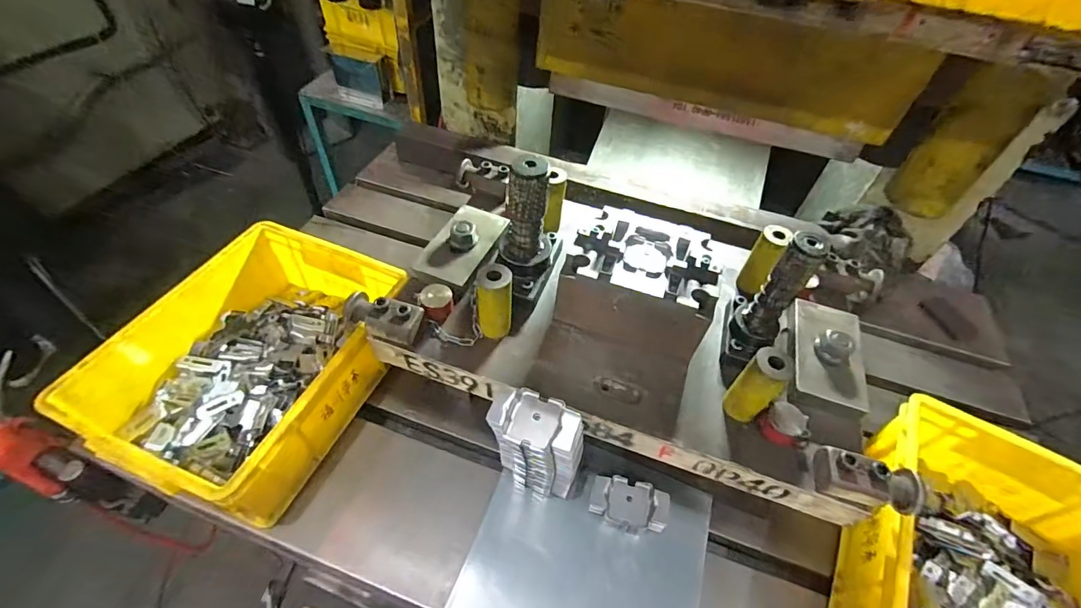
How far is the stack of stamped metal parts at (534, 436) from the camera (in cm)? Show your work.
Edges: (535, 392), (535, 492)
Actual size: about 11.3 cm
Size in pixels = 492 - 392 = 100 px
Focal length: about 470 px
Distance from the camera = focal length * actual size / size in pixels = 470 * 11.3 / 100 = 53.1 cm
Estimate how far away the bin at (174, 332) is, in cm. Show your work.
Edges: (322, 239), (143, 483)
Actual size: about 39.7 cm
Size in pixels = sqrt((322 - 143)^2 + (483 - 239)^2) = 303 px
Distance from the camera = focal length * actual size / size in pixels = 470 * 39.7 / 303 = 61.6 cm
